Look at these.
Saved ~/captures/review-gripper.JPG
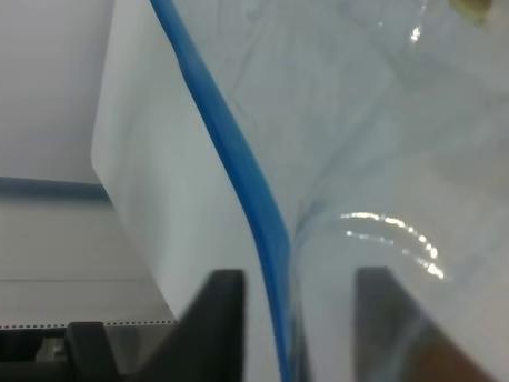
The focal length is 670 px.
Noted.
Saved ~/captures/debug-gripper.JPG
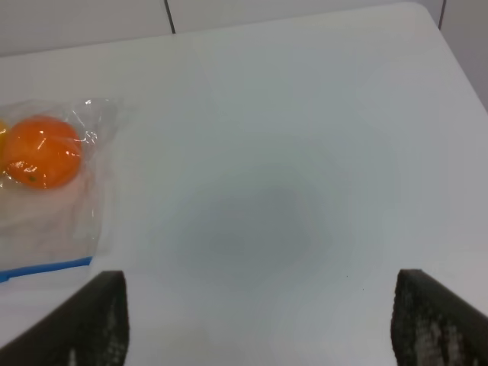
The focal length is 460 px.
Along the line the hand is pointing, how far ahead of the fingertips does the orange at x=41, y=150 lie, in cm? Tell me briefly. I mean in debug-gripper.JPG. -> About 34.1 cm.
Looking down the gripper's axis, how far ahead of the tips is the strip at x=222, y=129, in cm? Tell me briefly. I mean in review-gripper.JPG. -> Approximately 32.4 cm.
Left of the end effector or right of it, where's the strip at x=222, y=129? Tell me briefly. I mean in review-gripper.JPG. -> That's left.
